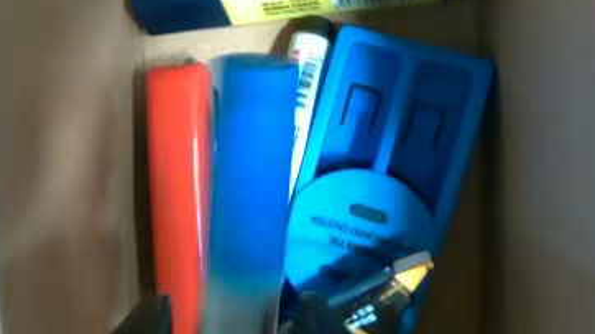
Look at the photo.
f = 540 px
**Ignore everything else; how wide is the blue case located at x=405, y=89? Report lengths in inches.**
2.0 in

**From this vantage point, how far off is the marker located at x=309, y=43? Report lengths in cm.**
18.6 cm

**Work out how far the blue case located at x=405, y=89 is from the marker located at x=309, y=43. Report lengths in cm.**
3.6 cm

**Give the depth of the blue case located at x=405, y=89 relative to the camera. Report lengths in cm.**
18.2 cm

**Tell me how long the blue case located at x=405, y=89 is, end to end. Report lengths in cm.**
8.3 cm

